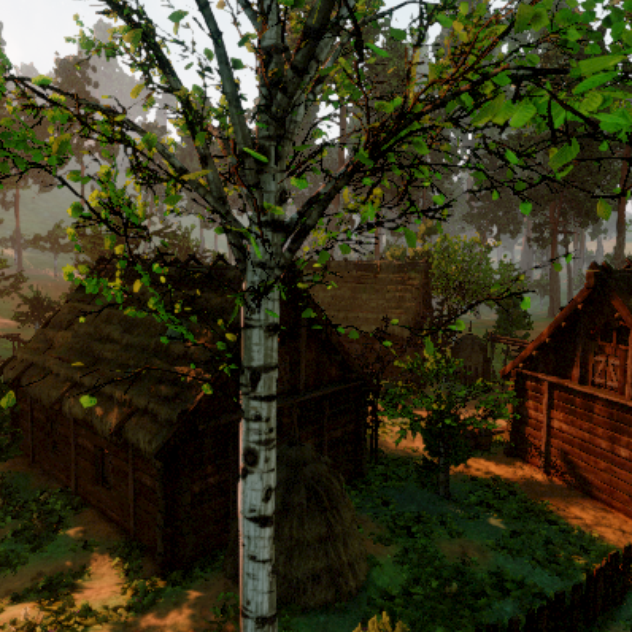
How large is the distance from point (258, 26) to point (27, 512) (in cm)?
1723

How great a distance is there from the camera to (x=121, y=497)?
1512cm

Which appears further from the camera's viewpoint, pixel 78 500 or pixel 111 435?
pixel 78 500

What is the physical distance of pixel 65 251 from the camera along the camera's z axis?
218ft

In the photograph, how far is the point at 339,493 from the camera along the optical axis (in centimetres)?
1216

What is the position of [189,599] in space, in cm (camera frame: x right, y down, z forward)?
(-278, 618, 1122)

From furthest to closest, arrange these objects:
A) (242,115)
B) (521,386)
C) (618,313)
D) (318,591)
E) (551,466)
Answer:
(521,386) > (551,466) > (618,313) > (318,591) > (242,115)

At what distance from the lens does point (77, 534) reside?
14928 mm

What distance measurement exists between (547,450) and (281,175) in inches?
691

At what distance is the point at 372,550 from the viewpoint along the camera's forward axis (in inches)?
544

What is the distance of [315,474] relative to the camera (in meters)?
11.9

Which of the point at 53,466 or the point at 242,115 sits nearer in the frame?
the point at 242,115

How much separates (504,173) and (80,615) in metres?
72.5

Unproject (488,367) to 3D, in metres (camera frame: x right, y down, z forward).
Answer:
(10.34, 3.06, 31.22)

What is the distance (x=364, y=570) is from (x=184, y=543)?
4571mm

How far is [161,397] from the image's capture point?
13.9 m

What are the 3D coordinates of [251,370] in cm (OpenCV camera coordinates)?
(-93, 77, 721)

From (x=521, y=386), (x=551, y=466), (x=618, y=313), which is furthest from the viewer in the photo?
(x=521, y=386)

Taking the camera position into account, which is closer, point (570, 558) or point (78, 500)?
point (570, 558)

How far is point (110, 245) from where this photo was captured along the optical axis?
666cm

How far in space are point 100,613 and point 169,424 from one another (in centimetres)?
425

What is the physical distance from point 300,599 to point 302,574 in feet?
1.72

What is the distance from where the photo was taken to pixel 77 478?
56.5 feet
